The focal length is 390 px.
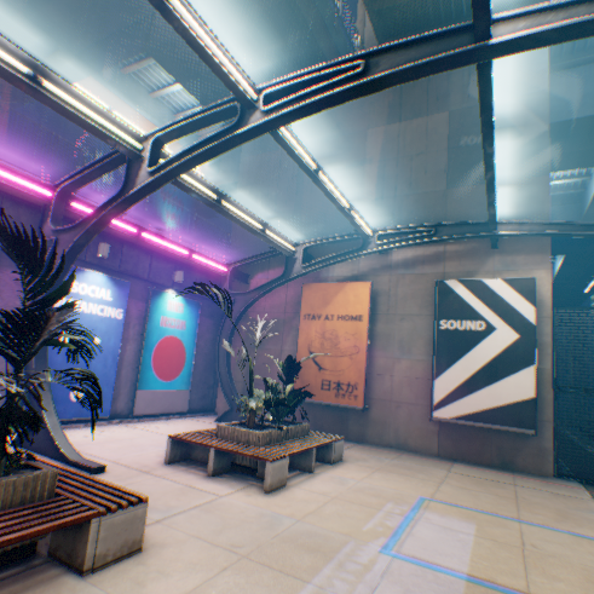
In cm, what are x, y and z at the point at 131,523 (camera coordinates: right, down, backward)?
(-191, 261, -428)

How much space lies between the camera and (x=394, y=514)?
6644 millimetres

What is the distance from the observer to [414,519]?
6.52 meters

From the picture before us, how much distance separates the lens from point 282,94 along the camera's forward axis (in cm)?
684

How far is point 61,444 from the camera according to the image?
7.53 meters

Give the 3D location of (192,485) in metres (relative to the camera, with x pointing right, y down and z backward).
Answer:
(-1.92, 3.48, -6.93)

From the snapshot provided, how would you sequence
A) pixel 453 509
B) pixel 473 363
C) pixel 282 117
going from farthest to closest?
pixel 473 363 → pixel 453 509 → pixel 282 117

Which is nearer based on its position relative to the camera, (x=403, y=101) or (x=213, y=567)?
(x=213, y=567)

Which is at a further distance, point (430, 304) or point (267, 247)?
point (267, 247)

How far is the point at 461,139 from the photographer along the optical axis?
14.2m

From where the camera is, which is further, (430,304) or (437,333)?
(430,304)

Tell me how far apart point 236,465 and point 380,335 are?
24.8ft

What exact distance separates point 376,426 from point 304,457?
5318 millimetres

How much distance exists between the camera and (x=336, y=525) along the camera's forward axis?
587 centimetres

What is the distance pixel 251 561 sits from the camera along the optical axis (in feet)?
14.7

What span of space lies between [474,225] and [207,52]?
916 cm

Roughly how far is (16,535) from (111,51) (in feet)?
52.5

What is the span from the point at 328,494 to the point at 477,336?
7054 millimetres

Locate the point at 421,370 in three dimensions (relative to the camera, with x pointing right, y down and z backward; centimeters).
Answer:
(415, 250, -1318)

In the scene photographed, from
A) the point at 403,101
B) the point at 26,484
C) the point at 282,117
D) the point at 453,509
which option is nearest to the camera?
the point at 26,484

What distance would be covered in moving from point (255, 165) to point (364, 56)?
12.8 metres

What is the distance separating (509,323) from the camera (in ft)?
37.9

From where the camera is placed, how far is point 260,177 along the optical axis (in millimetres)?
17999
